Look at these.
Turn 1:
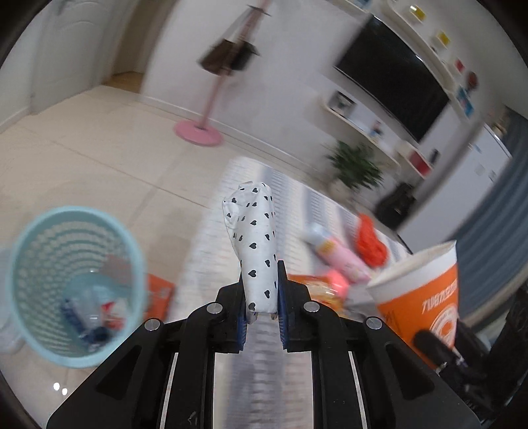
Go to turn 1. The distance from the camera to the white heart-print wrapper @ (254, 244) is 0.09 metres.
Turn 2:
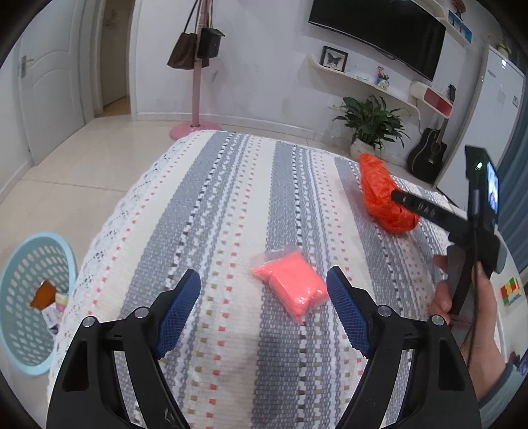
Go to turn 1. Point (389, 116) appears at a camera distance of 1.34 metres.
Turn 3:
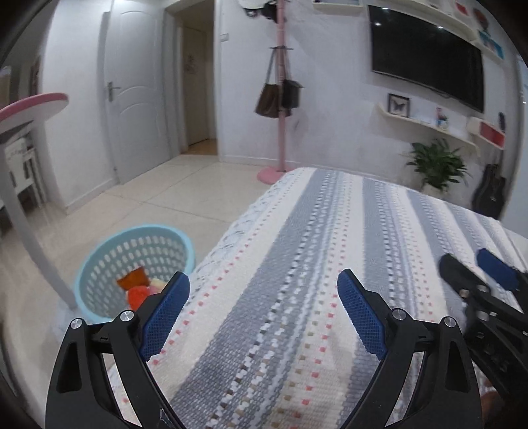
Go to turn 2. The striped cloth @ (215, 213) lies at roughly 0.23 metres from the camera.
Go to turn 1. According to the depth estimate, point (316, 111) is 1.39 metres from the camera.
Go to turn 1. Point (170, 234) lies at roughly 0.70 metres from the camera.
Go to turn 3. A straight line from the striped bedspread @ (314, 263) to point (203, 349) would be 0.16 metres long.
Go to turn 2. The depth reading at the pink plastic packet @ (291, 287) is 0.16 metres.
